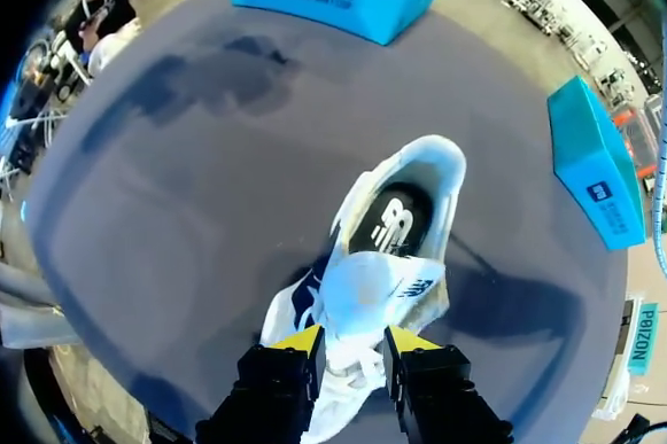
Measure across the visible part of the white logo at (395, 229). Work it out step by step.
Real span ≈ 2.5 cm
Edge pixels: (382, 222), (406, 235)
Apparent span = √((406 - 382)² + (235 - 222)²) = 27 px
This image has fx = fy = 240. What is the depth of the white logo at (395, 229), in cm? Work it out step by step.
Depth = focal length × real span / apparent span = 240 × 2.5 / 27 = 22.2 cm
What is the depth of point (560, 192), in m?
0.354
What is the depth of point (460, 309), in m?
0.261
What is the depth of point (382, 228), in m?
0.215
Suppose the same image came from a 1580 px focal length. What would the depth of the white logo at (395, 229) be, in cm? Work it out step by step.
Depth = focal length × real span / apparent span = 1580 × 2.5 / 27 = 146.3 cm
